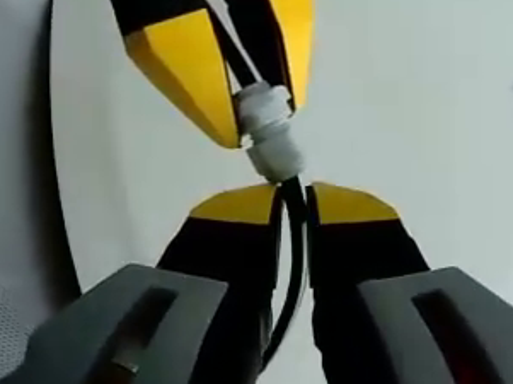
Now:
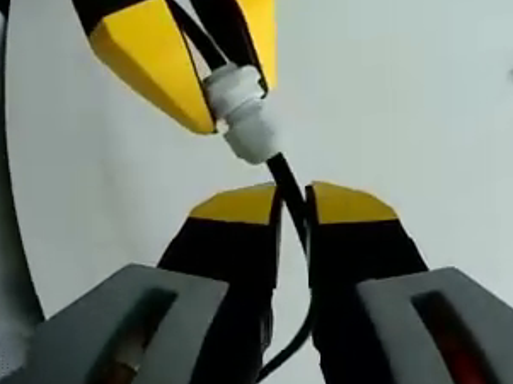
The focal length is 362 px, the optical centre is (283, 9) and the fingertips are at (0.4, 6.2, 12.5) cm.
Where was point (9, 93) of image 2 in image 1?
[54, 61]
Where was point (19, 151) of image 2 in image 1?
[65, 119]
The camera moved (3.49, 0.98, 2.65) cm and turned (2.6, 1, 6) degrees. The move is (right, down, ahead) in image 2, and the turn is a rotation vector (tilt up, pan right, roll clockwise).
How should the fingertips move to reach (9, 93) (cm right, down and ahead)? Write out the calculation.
Match in image 1: (54, 61)
Lens distortion: too large to triangulate
Depth by eye ≈ 23.7 cm
Right of the camera ≈ -23.4 cm
Down from the camera ≈ 7.1 cm
From the fingertips = (right, down, depth) - fingertips = (-23.4, 7.1, 23.7) - (0.4, 6.2, 12.5) = (-23.8, 0.9, 11.2) cm
Between the fingers? no
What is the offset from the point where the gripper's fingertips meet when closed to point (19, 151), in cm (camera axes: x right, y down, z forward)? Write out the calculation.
Match in image 1: (65, 119)
Lens distortion: too large to triangulate
Depth by eye ≈ 20.9 cm
Right of the camera ≈ -20.5 cm
Down from the camera ≈ 11.0 cm
From the fingertips = (right, down, depth) - fingertips = (-20.5, 11.0, 20.9) - (0.4, 6.2, 12.5) = (-20.9, 4.8, 8.4) cm
Between the fingers? no
